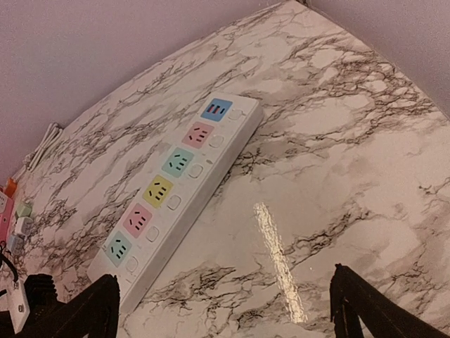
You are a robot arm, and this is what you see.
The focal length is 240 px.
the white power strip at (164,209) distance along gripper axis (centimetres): 15.1
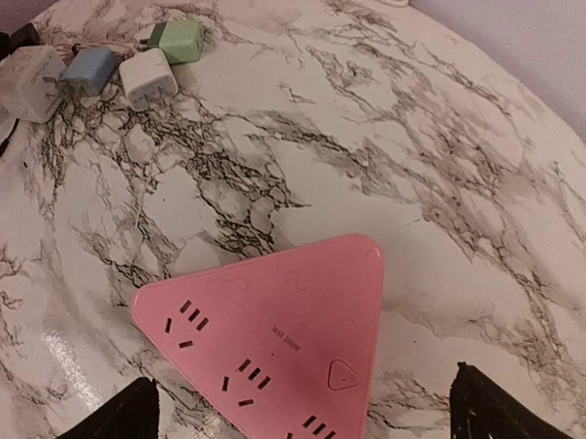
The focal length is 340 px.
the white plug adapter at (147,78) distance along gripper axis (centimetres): 19.5
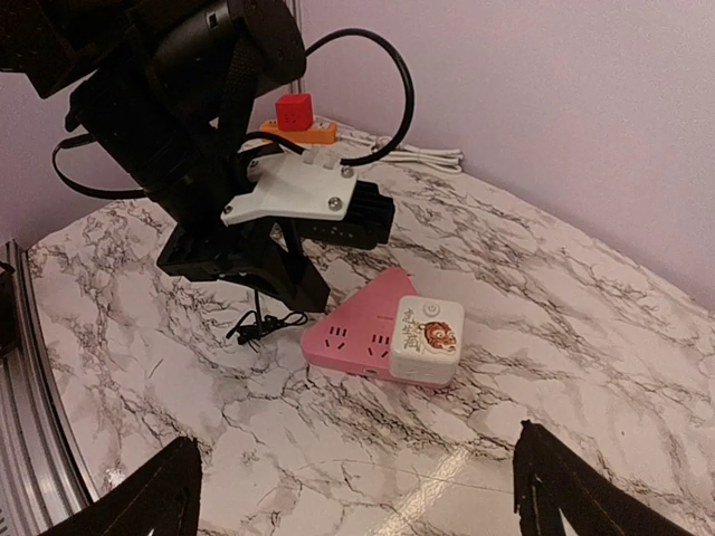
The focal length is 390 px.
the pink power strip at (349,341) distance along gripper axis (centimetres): 23.2
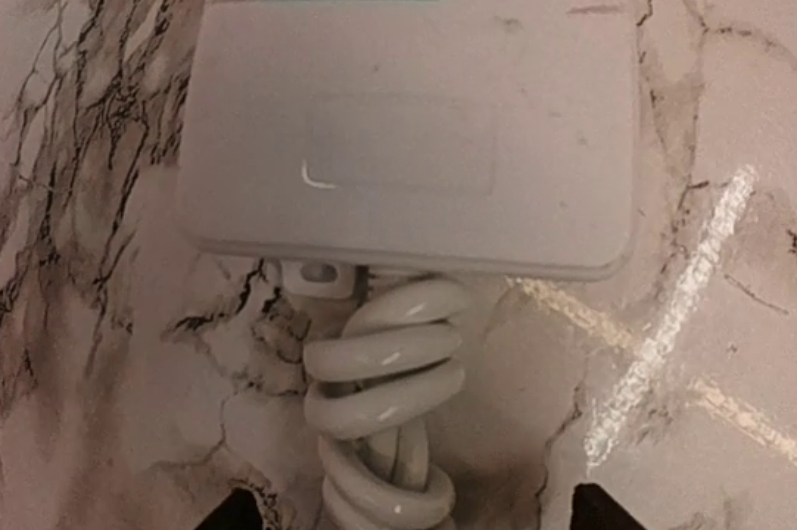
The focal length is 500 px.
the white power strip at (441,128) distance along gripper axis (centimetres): 1.3
